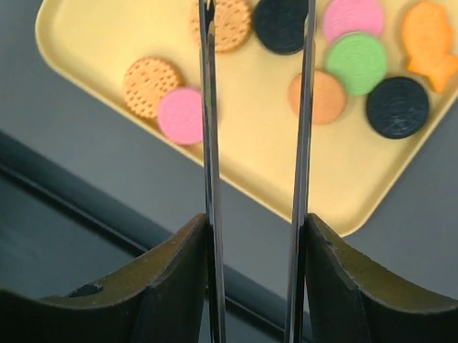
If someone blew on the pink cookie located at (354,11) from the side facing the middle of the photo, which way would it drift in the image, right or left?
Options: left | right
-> right
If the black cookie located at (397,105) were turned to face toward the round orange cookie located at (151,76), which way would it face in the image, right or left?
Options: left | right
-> left
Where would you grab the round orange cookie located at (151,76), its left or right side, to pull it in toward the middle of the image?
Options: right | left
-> right
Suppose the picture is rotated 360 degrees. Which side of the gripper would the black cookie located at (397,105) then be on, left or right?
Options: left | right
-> right
